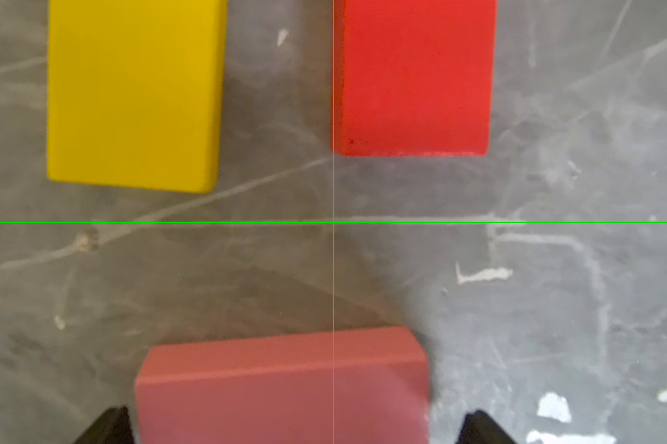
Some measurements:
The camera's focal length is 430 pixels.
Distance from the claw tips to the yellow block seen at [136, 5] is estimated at 88 millimetres.
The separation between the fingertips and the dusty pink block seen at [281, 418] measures 10 millimetres.
